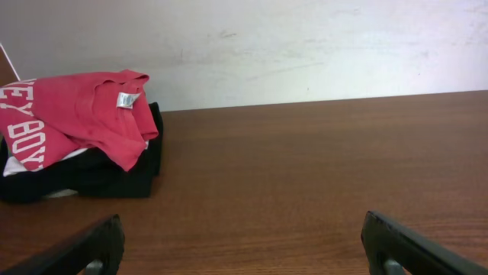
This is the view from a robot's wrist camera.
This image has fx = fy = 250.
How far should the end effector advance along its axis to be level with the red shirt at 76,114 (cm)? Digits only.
27.3
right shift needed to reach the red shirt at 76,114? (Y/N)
N.
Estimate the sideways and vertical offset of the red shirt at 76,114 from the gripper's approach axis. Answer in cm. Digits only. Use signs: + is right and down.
[-25.2, 5.8]
